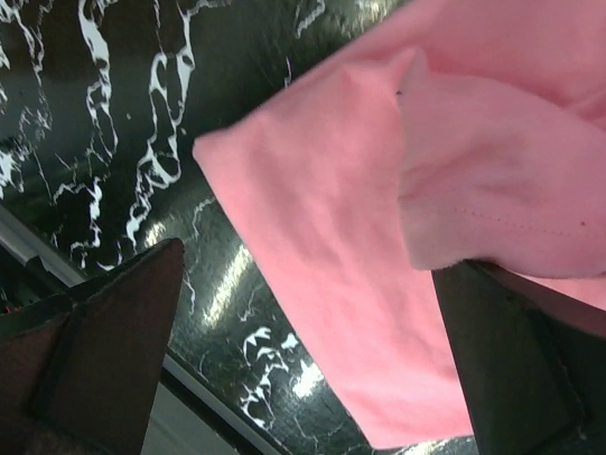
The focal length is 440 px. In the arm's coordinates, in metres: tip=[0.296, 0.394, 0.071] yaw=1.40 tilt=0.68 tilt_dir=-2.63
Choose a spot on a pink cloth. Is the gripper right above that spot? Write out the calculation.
Pink cloth: pixel (515, 151)
Going straight down, the gripper lands at: (353, 203)
Gap right in the picture: about 0.060 m
Gap up in the picture: about 0.037 m
Picture right, in the arm's axes = (cos(yaw), sin(yaw)) = (cos(1.40), sin(1.40)) = (0.170, 0.985)
Picture up, in the arm's axes = (-sin(yaw), cos(yaw)) = (-0.985, 0.170)
Move = gap right * picture right + gap up * picture up = 0.060 * (0.170, 0.985) + 0.037 * (-0.985, 0.170) = (-0.026, 0.065) m
Goal = tip + move = (0.296, 0.394) + (-0.026, 0.065) = (0.270, 0.459) m
Length of the move = sqrt((-0.026)^2 + 0.065^2) = 0.070 m
Lined up (within 0.02 m)? 0.070 >= 0.02, so no
